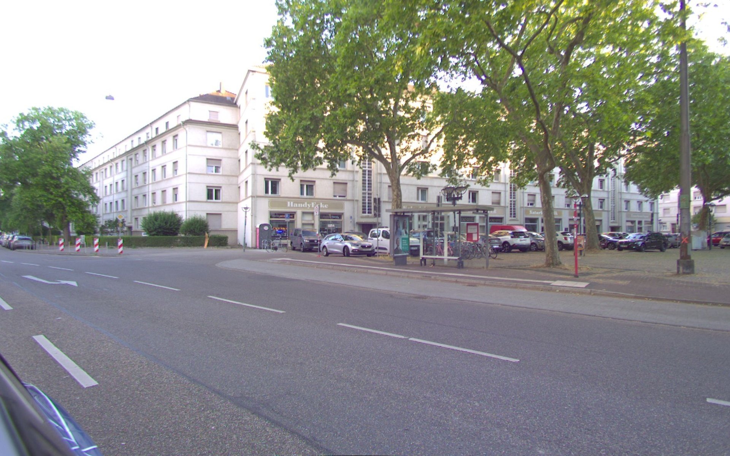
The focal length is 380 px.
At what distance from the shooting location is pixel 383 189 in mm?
41758

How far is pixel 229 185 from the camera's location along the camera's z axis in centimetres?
4338

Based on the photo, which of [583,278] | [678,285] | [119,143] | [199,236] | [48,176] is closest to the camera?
[678,285]

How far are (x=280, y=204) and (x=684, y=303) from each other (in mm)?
32054

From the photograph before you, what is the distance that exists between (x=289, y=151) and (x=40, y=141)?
130 ft

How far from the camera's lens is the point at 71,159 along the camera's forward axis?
45.8 m

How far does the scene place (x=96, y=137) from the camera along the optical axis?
50516 millimetres

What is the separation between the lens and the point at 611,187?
5950 centimetres

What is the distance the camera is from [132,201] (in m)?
55.5

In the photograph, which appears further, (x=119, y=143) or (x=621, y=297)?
(x=119, y=143)

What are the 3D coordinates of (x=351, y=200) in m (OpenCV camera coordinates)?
(-0.85, -2.75, 40.06)

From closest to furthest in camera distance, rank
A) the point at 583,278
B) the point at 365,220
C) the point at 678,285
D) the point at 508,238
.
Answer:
the point at 678,285 → the point at 583,278 → the point at 508,238 → the point at 365,220

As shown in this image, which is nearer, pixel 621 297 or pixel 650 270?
pixel 621 297

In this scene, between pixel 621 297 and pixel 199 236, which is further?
pixel 199 236

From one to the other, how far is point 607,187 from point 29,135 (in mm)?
78801

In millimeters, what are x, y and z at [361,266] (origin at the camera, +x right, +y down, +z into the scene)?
(81, 1731, 16938)

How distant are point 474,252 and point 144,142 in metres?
50.1

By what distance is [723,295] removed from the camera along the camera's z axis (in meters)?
9.28

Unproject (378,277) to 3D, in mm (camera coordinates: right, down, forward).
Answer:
(725, 1873, 14226)

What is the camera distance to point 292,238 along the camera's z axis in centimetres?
3404

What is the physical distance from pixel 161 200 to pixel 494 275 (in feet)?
148

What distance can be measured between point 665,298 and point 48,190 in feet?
190

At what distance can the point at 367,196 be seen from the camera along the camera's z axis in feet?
136
